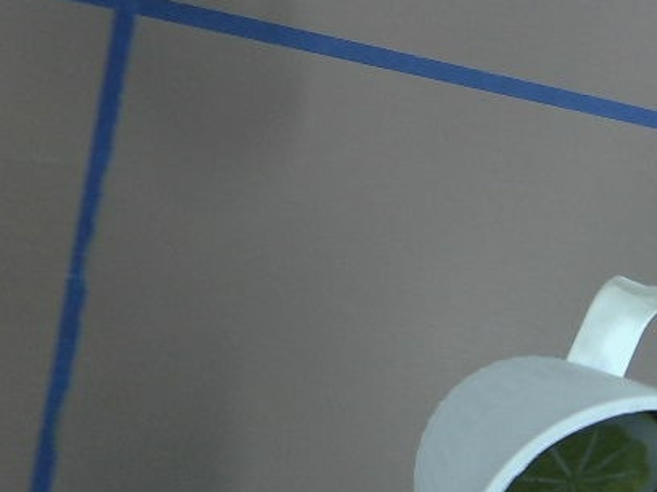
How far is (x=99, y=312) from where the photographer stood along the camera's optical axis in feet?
1.273

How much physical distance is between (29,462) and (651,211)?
14.25 inches

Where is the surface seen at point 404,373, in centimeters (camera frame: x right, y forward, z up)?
(4.3, 42.1, -7.1)

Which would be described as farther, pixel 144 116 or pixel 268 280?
pixel 268 280

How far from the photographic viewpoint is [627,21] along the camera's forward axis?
396 mm

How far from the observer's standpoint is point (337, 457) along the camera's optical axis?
0.426 meters

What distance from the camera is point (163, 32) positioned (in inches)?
14.28

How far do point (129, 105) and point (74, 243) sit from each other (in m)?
0.073

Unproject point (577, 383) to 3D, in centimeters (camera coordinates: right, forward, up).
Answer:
(6.6, 19.7, -3.7)

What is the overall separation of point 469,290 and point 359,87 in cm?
12.8

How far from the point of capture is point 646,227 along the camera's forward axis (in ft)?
1.396

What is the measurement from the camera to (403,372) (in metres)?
0.421

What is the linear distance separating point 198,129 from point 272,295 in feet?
0.307

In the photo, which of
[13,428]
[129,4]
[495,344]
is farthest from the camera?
[495,344]

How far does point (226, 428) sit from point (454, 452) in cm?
23.5

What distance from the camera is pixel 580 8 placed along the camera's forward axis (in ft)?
1.282

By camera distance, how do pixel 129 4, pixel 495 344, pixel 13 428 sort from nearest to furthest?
pixel 129 4 < pixel 13 428 < pixel 495 344

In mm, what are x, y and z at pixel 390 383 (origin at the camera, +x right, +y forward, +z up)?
(35, 421, -76)

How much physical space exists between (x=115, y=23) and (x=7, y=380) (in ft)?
0.598

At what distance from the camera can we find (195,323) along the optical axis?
1.301 feet

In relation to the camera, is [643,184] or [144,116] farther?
[643,184]

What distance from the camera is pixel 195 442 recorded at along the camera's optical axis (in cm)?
41.1

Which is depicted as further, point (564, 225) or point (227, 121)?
point (564, 225)
